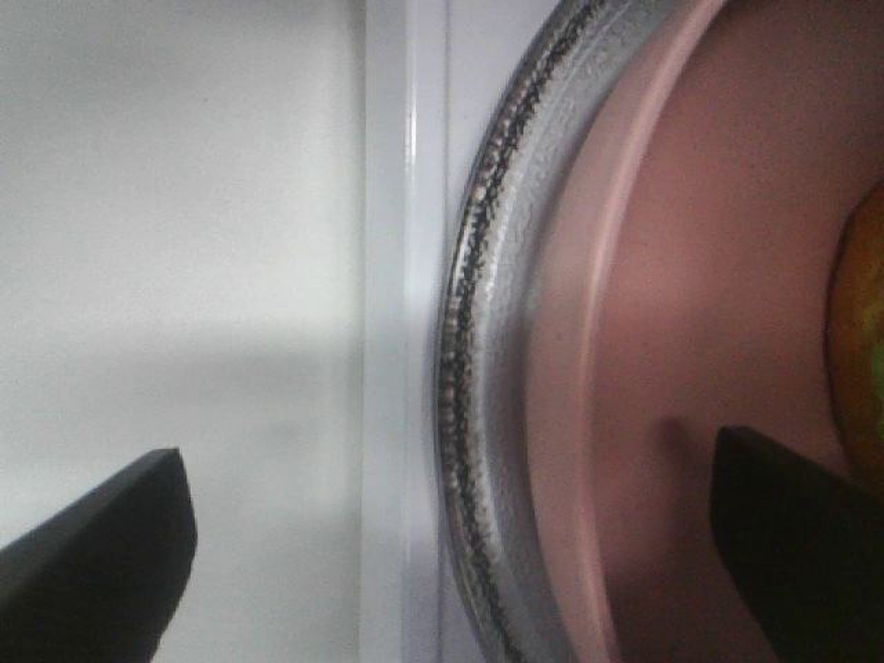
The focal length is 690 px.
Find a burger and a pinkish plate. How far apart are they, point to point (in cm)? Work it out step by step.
Burger: at (863, 332), depth ~ 14.4 cm
Pinkish plate: at (663, 276), depth ~ 14.3 cm
Gap across the image ~ 4.3 cm
Depth gap = 14.4 - 14.3 = 0.1 cm
Total distance = sqrt(gap across the image**2 + depth gap**2) = sqrt(4.3**2 + 0.1**2) = 4.3 cm
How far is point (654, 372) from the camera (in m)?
0.144
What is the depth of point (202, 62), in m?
0.159
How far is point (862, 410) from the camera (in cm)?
14.6
